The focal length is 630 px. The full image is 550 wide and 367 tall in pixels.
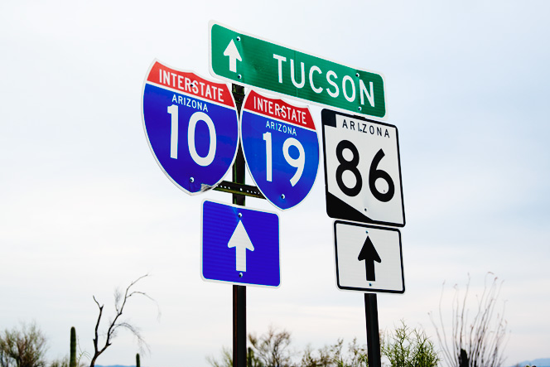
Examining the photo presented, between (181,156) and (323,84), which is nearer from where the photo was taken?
(181,156)

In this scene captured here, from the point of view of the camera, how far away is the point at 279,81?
6355mm

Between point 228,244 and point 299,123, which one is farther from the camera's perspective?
point 299,123

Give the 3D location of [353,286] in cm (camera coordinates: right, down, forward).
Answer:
(70, 91, 565)

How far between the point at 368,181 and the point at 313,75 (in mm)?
1294

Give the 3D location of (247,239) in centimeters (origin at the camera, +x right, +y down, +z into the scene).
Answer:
(-25, 50, 567)

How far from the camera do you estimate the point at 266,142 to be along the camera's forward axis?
20.5 feet

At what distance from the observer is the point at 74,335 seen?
29.7 meters

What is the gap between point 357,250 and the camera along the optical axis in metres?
5.75

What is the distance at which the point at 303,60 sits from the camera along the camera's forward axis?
6588 mm

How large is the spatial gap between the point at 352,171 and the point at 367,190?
0.24 meters

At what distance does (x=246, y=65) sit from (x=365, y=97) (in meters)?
1.43

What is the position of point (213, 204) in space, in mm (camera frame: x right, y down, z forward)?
(-535, 179, 5493)

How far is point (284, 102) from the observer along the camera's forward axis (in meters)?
6.48

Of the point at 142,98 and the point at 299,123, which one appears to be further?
the point at 299,123

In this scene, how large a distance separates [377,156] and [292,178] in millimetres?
880

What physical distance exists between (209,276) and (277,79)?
7.14 ft

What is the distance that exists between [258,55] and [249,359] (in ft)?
60.6

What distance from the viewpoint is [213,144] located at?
229 inches

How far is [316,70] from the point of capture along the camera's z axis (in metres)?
6.66

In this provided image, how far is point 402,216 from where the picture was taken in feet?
20.6
